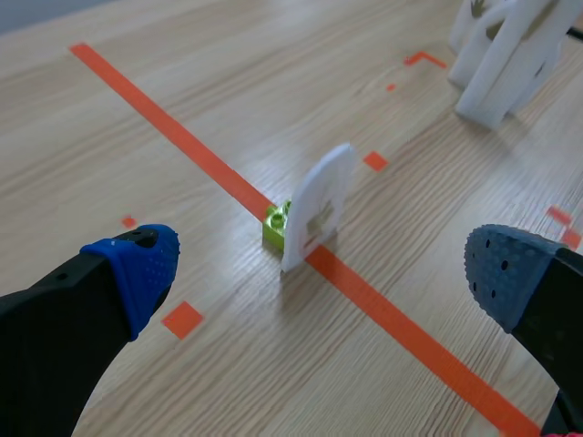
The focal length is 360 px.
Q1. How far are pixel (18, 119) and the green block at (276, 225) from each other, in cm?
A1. 26 centimetres.

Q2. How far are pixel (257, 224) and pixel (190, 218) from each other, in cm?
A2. 5 centimetres.

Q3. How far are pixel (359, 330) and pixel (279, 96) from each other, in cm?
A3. 25 centimetres.

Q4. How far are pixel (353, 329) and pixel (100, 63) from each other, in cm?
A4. 37 centimetres.

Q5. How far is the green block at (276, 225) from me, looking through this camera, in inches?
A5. 11 inches.

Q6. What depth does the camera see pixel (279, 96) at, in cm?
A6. 37 centimetres.

